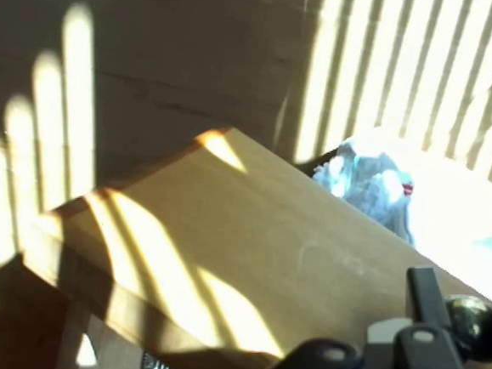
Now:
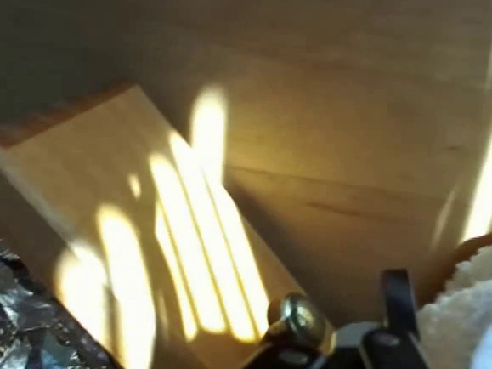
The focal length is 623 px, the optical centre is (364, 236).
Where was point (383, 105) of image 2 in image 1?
[222, 22]
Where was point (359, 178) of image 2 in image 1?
[208, 85]
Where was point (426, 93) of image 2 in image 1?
[256, 14]
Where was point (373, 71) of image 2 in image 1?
out of view
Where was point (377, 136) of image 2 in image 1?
[219, 49]
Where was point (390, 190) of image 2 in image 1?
[234, 96]
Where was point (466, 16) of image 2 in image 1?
out of view
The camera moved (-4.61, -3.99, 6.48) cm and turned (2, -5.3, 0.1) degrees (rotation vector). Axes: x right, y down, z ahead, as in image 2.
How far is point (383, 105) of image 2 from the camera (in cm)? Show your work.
In image 1: (222, 22)
Lens distortion: small
Corrected for the turn = (222, 22) rotated by (-2, 5.3, -0.1) degrees = (282, 50)
Parallax in x = 282 - 383 = -101 px
Pixels from centre = 282 - 364 = -82 px
Depth = (focal length * move right - pixels from centre * move ahead) / parallax = (623 * (-4.61) - (-82) * 6.48) / (-101) = (-2872.03 - (-531.36)) / (-101) = -2340.67 / (-101) = 23.2 cm
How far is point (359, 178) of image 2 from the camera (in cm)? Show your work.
In image 1: (208, 85)
Lens distortion: small
Corrected for the turn = (208, 85) rotated by (-2, 5.3, -0.1) degrees = (269, 111)
Parallax in x = 269 - 359 = -90 px
Pixels from centre = 269 - 364 = -95 px
Depth = (focal length * move right - pixels from centre * move ahead) / parallax = (623 * (-4.61) - (-95) * 6.48) / (-90) = (-2872.03 - (-615.6)) / (-90) = -2256.43 / (-90) = 25.1 cm
